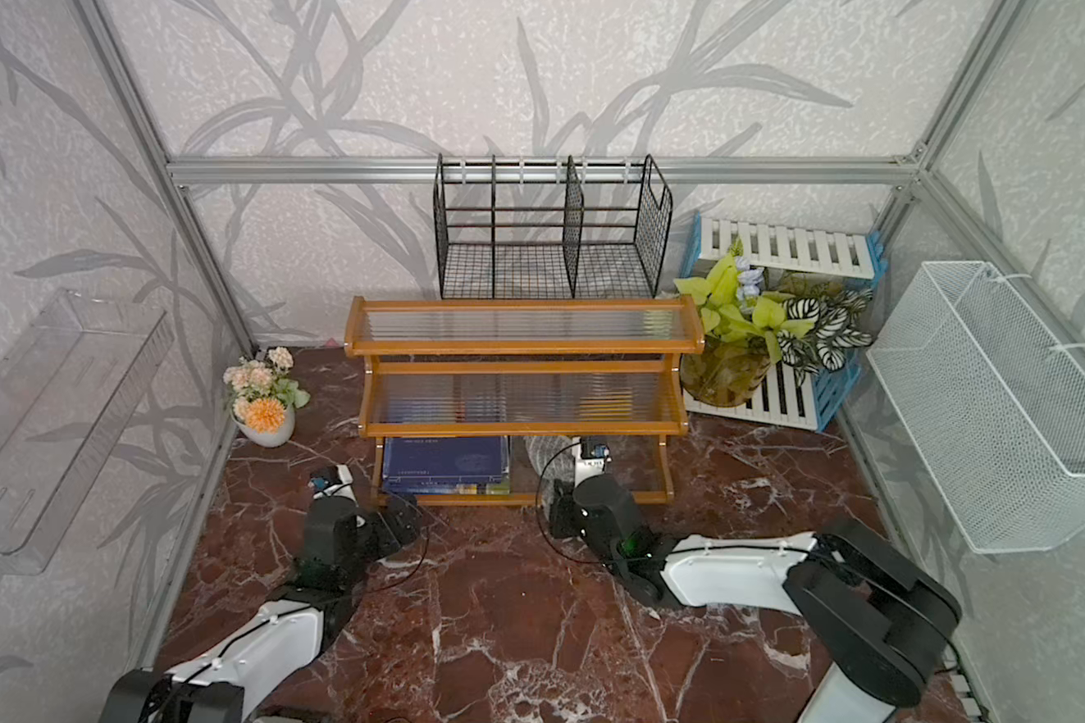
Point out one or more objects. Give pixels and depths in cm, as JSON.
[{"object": "green potted plant", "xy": [743, 330], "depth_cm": 92.8}, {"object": "flower pot with orange flowers", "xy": [264, 402], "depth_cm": 99.3}, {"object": "variegated dark leaf plant", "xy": [832, 309], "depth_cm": 91.3}, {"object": "white slatted crate blue frame", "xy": [786, 256], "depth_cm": 98.7}, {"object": "black wire rack", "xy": [507, 227], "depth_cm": 106.3}]
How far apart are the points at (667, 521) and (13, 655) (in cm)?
88.5
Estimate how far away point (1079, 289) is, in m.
0.724
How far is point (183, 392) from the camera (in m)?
1.058
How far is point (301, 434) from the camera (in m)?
1.085
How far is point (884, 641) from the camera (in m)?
0.462
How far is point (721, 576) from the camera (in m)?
0.594
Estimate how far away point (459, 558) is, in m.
0.943
